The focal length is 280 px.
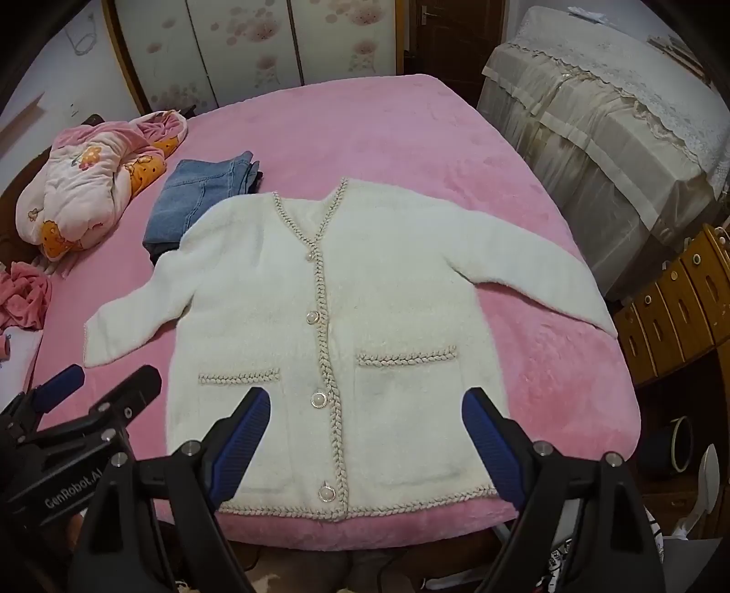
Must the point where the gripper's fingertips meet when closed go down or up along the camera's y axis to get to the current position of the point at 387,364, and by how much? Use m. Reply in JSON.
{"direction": "down", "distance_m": 0.034}

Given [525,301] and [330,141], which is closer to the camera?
[525,301]

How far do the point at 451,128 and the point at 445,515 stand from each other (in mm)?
982

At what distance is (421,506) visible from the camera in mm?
305

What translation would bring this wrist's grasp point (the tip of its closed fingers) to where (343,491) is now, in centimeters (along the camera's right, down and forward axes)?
(-3.0, 19.4, 18.2)

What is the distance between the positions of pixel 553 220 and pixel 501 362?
39.7cm

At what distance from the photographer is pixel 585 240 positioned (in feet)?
3.026

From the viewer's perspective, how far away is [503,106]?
119.1cm

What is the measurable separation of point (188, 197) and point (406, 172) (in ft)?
1.791

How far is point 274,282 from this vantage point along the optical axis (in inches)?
18.69

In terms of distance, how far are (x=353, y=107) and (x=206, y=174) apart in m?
0.606

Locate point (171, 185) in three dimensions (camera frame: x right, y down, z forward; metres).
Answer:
(-0.519, -0.342, 0.558)

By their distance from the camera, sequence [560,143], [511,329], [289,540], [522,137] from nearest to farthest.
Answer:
[289,540] → [511,329] → [560,143] → [522,137]

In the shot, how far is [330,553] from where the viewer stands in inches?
12.83

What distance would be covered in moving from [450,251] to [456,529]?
18.16 inches

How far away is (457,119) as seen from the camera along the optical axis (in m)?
0.760

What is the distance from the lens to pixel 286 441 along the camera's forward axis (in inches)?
13.74

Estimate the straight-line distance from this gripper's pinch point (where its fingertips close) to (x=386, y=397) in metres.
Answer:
0.257

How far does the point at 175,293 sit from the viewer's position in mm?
460

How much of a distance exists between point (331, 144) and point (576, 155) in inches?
38.73

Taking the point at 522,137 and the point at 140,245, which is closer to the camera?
the point at 140,245

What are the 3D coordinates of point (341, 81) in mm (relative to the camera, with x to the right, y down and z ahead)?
(-121, -1157, 1045)

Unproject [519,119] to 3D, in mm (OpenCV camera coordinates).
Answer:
(818, -1032, 1061)

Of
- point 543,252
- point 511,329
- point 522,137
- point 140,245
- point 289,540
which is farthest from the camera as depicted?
point 522,137

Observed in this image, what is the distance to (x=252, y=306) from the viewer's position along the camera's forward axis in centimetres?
45.0

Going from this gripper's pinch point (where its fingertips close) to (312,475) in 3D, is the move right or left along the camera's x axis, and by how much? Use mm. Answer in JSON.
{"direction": "left", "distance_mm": 72}
